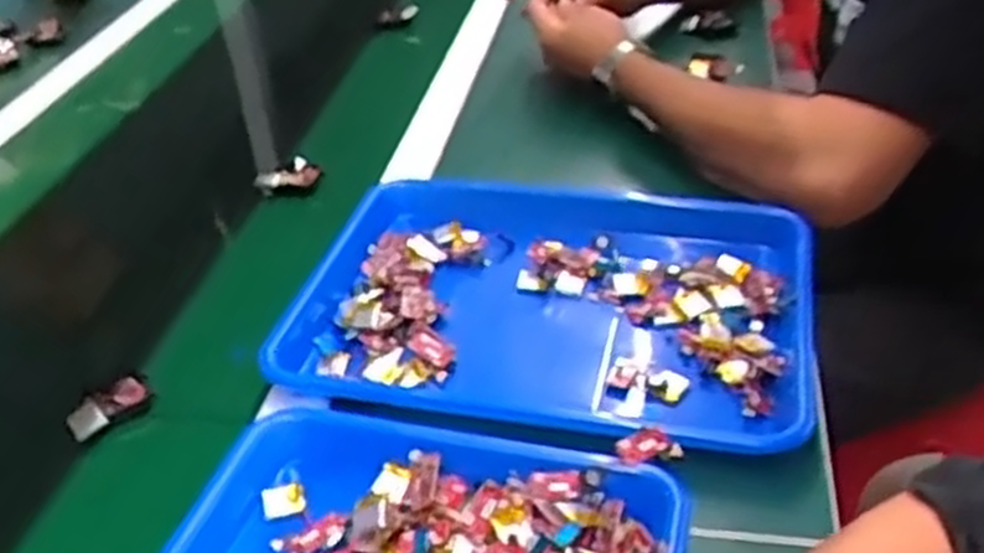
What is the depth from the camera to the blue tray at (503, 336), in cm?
67.2
